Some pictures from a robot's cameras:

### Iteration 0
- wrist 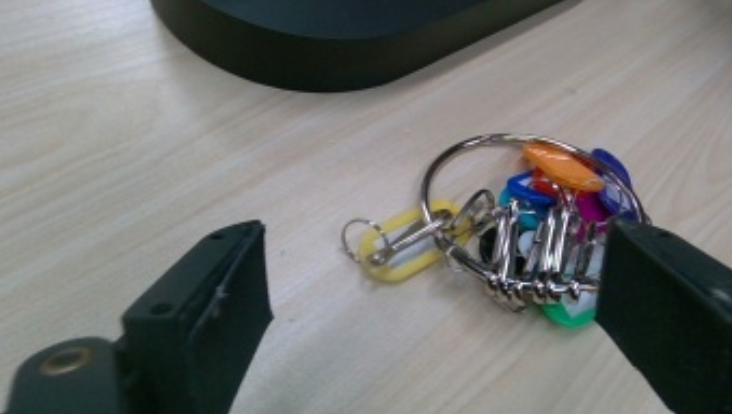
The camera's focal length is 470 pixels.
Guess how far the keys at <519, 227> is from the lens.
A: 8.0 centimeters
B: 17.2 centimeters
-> B
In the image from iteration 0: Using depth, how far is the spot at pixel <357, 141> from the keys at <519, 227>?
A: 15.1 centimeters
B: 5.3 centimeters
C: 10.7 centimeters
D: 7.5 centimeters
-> D

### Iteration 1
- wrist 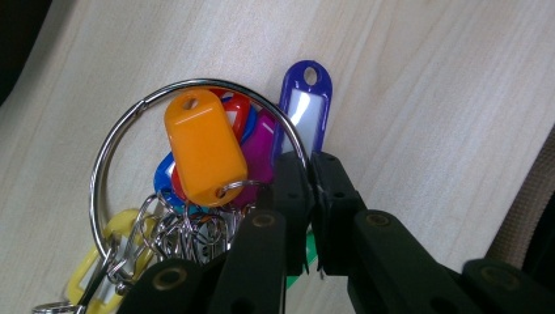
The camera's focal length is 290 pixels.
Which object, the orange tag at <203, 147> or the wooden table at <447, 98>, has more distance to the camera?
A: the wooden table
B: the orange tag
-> A
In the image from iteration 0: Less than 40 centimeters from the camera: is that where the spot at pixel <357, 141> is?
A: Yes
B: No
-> A

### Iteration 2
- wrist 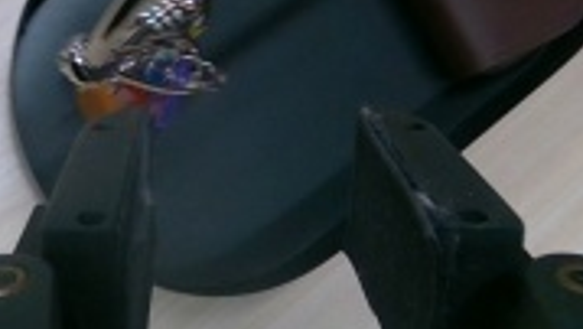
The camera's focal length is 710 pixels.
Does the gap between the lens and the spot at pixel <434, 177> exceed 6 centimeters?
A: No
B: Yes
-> B
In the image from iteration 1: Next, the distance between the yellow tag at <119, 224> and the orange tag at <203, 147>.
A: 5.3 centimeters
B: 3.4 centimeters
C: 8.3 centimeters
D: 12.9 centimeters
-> A
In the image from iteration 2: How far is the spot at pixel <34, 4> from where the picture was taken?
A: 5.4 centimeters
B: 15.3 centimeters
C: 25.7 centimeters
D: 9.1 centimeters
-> C
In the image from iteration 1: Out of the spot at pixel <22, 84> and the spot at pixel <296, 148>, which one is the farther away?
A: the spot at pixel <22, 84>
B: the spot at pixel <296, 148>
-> A
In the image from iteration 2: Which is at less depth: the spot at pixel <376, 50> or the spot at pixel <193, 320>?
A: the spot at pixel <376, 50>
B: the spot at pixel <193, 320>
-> B
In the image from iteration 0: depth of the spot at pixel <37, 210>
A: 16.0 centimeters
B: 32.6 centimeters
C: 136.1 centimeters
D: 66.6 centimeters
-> A
